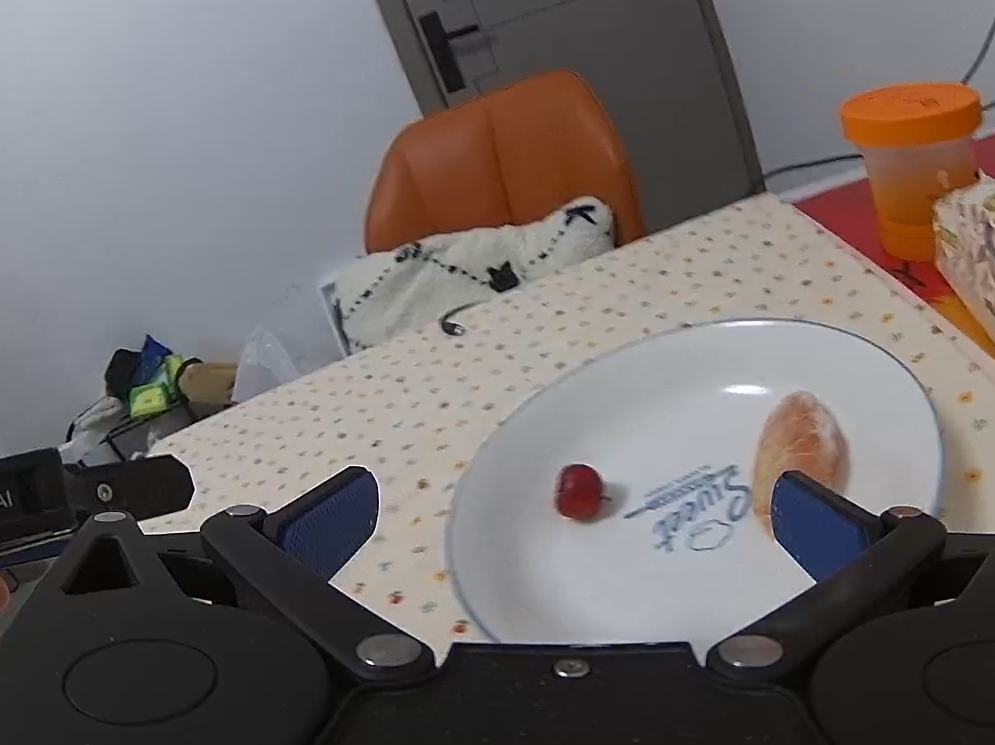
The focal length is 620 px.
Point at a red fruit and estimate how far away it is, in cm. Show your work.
Position in the image: (579, 489)
Edge pixels: (574, 520), (584, 465)
Size in pixels = sqrt((584 - 574)**2 + (520 - 465)**2) = 56 px
Physical size ~ 2.5 cm
Distance from the camera = focal length * physical size / size in pixels = 620 * 2.5 / 56 = 27.7 cm
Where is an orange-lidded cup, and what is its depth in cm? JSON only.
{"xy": [909, 132], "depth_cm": 32.2}
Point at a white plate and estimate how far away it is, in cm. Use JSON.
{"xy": [684, 400], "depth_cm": 31.0}
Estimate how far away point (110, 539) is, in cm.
6.8
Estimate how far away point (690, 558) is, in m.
0.234
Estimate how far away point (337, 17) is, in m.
1.449
